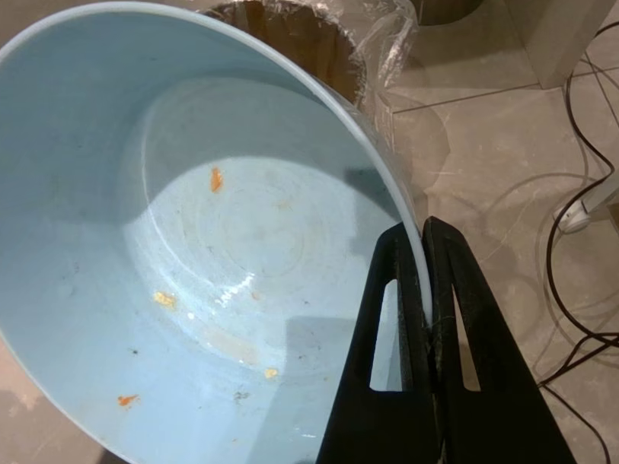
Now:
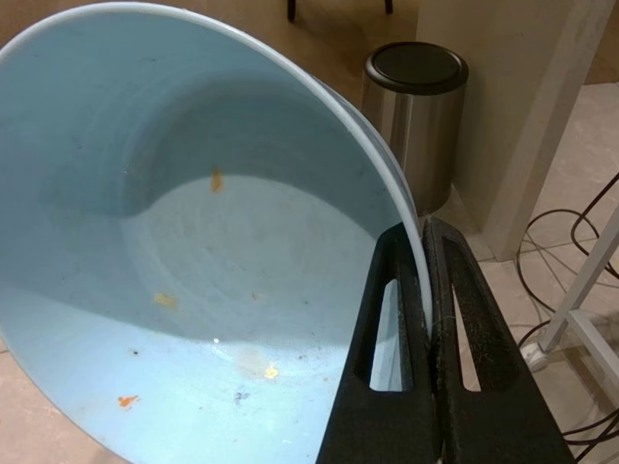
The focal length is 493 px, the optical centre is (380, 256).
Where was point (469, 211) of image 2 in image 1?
[512, 14]
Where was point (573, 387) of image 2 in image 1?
[614, 252]
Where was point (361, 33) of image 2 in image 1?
out of view
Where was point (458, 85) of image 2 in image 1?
out of view
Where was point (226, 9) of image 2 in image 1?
out of view
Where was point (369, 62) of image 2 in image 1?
out of view
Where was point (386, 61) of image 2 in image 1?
out of view
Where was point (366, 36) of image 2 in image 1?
out of view
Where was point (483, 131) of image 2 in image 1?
out of view
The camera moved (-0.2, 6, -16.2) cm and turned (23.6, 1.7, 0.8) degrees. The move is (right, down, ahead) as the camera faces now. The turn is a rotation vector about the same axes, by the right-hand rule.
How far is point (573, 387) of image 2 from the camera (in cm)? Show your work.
In image 1: (614, 252)
Lens distortion: small
Without the rotation = (614, 252) rotated by (-23.6, -1.7, -0.8) degrees = (617, 462)
Shift in y = 462 - 387 = 75 px
Pixels from centre = 462 - 256 = 206 px
Depth = (focal length * move down - pixels from centre * move ahead) / shift = (493 * 6 - 206 * (-16.2)) / 75 = (2958 - (-3337.2)) / 75 = 6295.2 / 75 = 83.9 cm
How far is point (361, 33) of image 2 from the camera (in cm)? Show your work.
In image 1: out of view, so can't triangulate
Depth by eye: about 179.3 cm
